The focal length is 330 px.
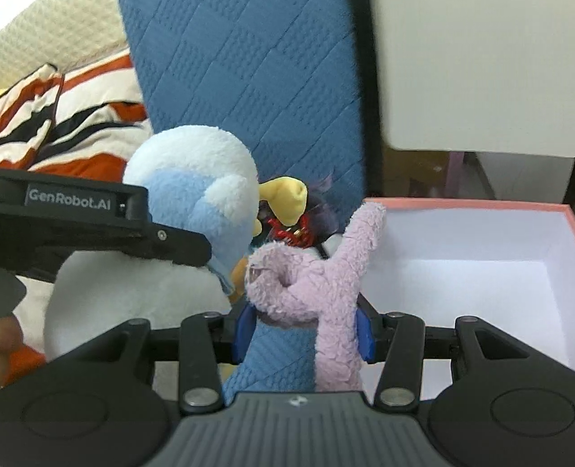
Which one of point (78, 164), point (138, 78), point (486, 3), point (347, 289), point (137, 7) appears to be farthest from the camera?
point (78, 164)

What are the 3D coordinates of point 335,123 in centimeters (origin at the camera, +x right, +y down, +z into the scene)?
(5.9, -13.5, 39.1)

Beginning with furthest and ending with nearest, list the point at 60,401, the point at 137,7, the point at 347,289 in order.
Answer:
the point at 137,7, the point at 347,289, the point at 60,401

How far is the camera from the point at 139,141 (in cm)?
57.7

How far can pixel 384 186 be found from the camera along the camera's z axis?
0.415 meters

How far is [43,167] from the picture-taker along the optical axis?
58.8 centimetres

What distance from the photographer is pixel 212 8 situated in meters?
0.337

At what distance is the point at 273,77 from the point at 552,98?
34.4cm

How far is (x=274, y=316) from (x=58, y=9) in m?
1.283

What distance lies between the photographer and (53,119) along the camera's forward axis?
0.703 m

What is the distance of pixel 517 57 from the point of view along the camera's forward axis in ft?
0.837

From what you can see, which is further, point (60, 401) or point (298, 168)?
point (298, 168)

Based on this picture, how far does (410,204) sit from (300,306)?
0.318m

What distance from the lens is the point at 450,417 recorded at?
4.8 cm

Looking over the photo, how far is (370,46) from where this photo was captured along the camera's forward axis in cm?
30.3

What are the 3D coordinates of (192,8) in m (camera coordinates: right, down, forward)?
(-0.126, -0.288, 0.342)

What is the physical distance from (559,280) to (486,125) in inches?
9.30

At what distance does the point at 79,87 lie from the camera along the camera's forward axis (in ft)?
2.338

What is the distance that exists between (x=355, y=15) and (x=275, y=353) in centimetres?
40.6

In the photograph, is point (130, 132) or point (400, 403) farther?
point (130, 132)

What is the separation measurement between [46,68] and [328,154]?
103.3 cm

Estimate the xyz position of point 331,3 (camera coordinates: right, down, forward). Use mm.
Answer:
(45, -249, 293)

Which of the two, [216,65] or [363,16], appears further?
[216,65]
